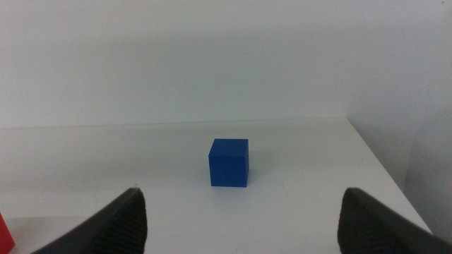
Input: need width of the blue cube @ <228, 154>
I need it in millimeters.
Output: 52 millimeters
